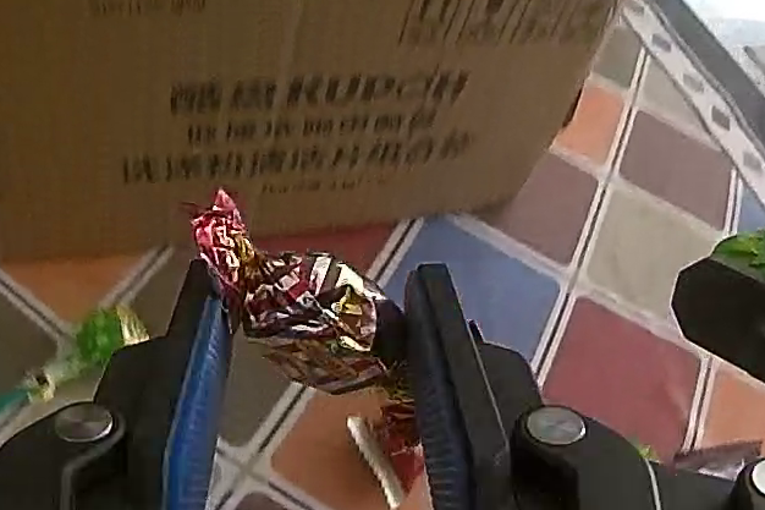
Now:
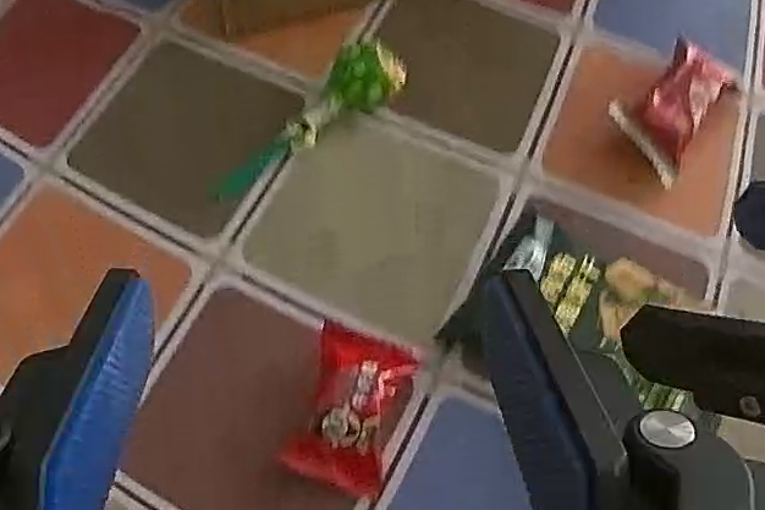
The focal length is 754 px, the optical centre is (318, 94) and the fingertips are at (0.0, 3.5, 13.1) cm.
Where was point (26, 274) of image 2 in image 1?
out of view
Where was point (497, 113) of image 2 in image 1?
[237, 402]
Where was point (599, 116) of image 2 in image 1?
[339, 424]
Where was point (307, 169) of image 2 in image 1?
[40, 419]
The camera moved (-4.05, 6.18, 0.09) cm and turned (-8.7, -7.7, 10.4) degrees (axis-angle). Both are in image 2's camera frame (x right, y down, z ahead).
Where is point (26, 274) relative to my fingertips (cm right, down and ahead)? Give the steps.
Same point in image 1: out of view, so can't triangulate
Depth ≈ 23.0 cm
Right of the camera ≈ -9.6 cm
Down from the camera ≈ 5.9 cm
From the fingertips = (right, down, depth) - fingertips = (-9.6, 5.9, 23.0) - (0.0, 3.5, 13.1) = (-9.6, 2.4, 9.9) cm
Between the fingers? no
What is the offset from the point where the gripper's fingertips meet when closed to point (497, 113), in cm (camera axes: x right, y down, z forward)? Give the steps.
Same point in image 1: (237, 402)
Lens distortion: too large to triangulate
Depth ≈ 26.3 cm
Right of the camera ≈ 6.4 cm
Down from the camera ≈ 0.7 cm
From the fingertips = (right, down, depth) - fingertips = (6.4, 0.7, 26.3) - (0.0, 3.5, 13.1) = (6.4, -2.8, 13.2) cm
Between the fingers? no
